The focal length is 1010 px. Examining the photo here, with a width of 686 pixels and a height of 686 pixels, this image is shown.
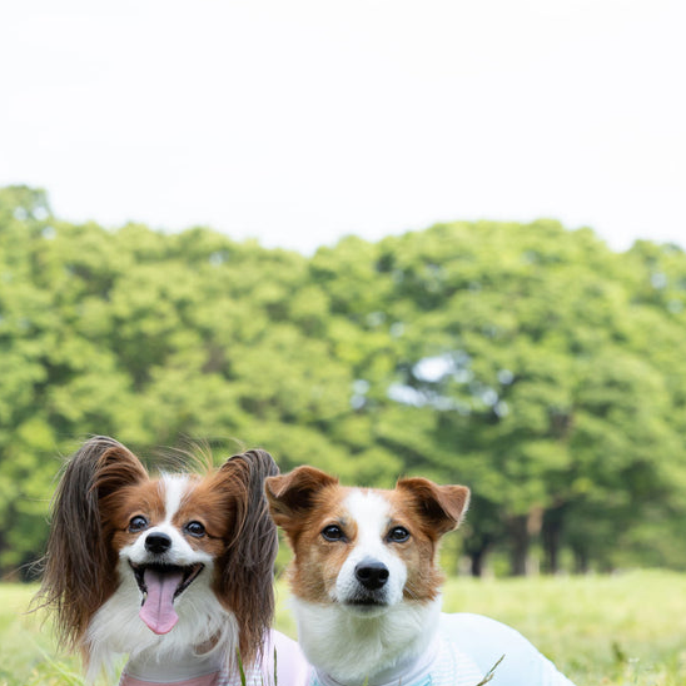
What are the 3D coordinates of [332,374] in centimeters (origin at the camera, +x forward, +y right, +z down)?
(2665, -28, 85)

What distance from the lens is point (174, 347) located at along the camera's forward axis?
27.1 m

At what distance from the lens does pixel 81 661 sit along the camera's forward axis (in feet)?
13.6

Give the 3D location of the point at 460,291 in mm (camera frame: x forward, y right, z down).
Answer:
(28255, 3262, -1442)

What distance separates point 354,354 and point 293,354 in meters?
1.70

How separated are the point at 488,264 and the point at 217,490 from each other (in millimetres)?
24661

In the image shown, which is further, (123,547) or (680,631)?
(680,631)

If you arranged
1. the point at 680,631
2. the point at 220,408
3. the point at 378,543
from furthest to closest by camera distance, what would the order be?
the point at 220,408 → the point at 680,631 → the point at 378,543

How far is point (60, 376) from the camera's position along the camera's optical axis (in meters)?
26.4

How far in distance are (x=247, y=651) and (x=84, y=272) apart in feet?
82.7

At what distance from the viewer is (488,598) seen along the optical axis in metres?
13.3

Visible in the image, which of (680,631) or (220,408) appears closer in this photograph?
(680,631)

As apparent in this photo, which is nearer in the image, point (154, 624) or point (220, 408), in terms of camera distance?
point (154, 624)

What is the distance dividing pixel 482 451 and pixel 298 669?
74.9ft

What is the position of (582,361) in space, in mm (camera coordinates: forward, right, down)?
(27063, 6424, 489)

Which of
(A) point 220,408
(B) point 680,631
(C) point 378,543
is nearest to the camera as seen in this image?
(C) point 378,543

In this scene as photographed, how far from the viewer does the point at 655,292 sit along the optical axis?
103 ft

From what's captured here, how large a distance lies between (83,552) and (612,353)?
24.5m

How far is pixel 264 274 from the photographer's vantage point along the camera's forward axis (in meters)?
28.5

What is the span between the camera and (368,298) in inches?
1132

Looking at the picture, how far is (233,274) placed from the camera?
27.9 meters

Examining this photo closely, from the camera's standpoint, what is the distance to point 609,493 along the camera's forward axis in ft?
94.8

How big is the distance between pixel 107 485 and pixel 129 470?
106 millimetres
